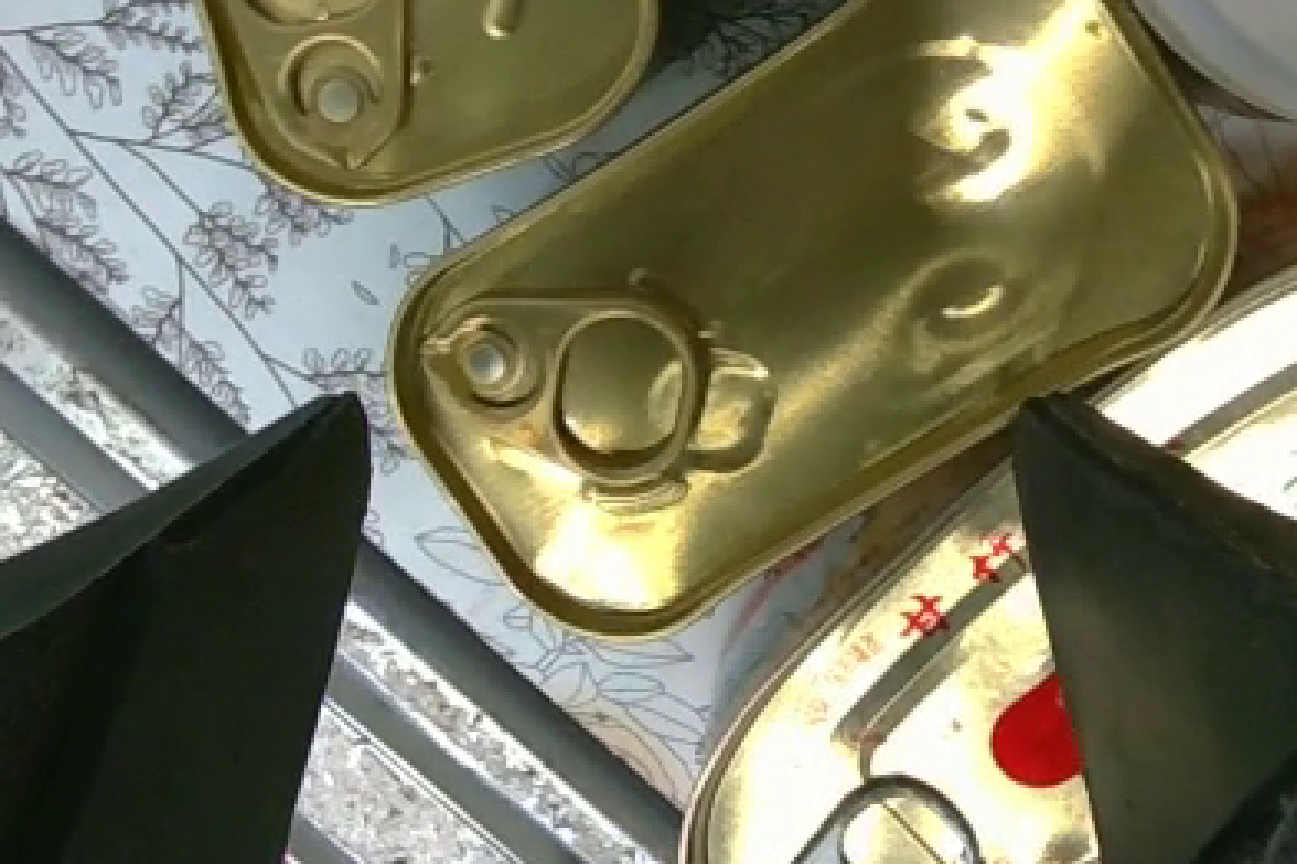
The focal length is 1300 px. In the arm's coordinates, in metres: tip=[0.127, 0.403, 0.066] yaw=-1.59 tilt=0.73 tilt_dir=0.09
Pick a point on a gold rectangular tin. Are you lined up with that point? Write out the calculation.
Gold rectangular tin: at (957, 203)
Where the gripper would land, going straight down: (704, 404)
Offset right in the picture ≈ 0.031 m
Offset up in the picture ≈ 0.025 m
Picture right, in the arm's axes = (cos(yaw), sin(yaw)) = (cos(-1.59), sin(-1.59)) = (-0.019, -1.000)
Picture up, in the arm's axes = (-sin(yaw), cos(yaw)) = (1.000, -0.019)
Move = offset right × picture right + offset up × picture up = 0.031 × (-0.019, -1.000) + 0.025 × (1.000, -0.019) = (0.024, -0.031) m
New position = tip + move = (0.127, 0.403) + (0.024, -0.031) = (0.151, 0.372) m
Distance to move = √(0.024² + (-0.031)²) = 0.039 m
Lined up (within 0.02 m)? 0.039 ≥ 0.02, so no
